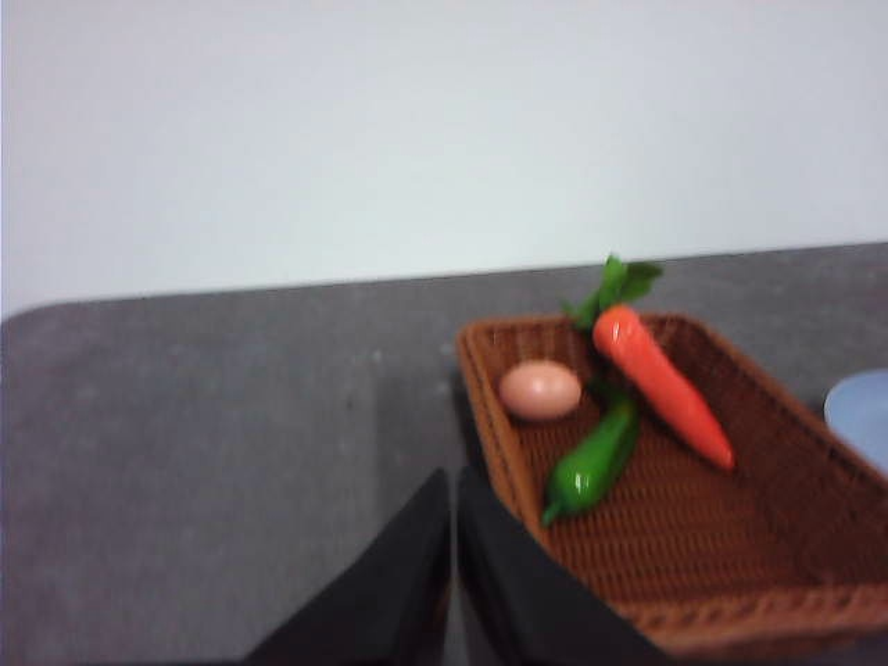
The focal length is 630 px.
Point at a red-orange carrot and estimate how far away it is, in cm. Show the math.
Pixel: (620, 336)
Opposite edges: (600, 314), (733, 456)
Size in the image = √((733 - 600)² + (456 - 314)²) = 195 px
Physical size ≈ 13.3 cm
Depth = focal length · physical size / size in the image = 630 · 13.3 / 195 = 43.0 cm
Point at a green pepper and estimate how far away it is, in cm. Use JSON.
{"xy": [584, 475], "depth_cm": 35.4}
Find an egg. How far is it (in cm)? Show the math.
Pixel: (541, 389)
Opposite edges: (500, 390), (580, 390)
Size in the image = 580 - 500 = 80 px
Physical size ≈ 5.7 cm
Depth = focal length · physical size / size in the image = 630 · 5.7 / 80 = 44.9 cm
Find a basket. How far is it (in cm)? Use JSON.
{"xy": [759, 561], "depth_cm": 33.7}
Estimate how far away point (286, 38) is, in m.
0.619
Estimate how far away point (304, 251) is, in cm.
71.8
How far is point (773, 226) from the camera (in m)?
0.835
